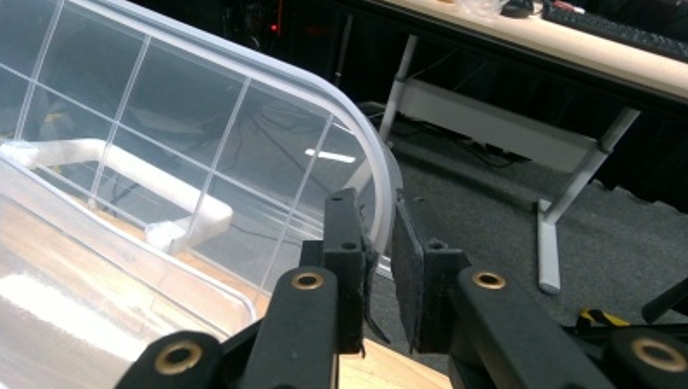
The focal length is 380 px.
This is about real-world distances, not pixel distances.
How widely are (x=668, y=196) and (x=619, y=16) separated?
1019mm

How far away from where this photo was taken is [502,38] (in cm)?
77.2

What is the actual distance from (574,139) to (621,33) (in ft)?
1.294

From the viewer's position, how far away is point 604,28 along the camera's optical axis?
993mm

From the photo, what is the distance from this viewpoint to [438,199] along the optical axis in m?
1.518

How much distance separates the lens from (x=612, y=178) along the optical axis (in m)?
1.733

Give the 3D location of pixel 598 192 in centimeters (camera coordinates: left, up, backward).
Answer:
(-119.8, 0.8, -175.6)

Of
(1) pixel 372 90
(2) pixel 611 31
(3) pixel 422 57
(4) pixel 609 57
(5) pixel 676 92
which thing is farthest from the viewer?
(1) pixel 372 90

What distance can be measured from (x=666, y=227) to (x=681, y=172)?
0.247 metres

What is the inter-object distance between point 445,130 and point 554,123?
56.8cm

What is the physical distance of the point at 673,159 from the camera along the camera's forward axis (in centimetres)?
159.4

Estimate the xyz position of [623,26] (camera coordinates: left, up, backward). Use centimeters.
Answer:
(-77.7, 46.7, -103.8)

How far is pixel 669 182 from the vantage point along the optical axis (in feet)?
5.433

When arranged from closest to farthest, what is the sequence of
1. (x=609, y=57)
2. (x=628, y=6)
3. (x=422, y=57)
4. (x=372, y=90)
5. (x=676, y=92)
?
(x=676, y=92)
(x=609, y=57)
(x=628, y=6)
(x=422, y=57)
(x=372, y=90)

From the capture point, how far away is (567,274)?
1.335m

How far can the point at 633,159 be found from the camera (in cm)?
164.9

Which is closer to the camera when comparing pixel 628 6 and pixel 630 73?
pixel 630 73

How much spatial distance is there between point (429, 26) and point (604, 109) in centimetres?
92.1

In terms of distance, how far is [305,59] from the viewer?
169.4cm

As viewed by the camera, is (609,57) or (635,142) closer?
(609,57)

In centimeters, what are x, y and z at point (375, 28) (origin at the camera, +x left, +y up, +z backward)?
(-14.2, 73.6, -166.1)

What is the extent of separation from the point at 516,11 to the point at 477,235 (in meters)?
0.770

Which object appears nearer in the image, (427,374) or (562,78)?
(427,374)
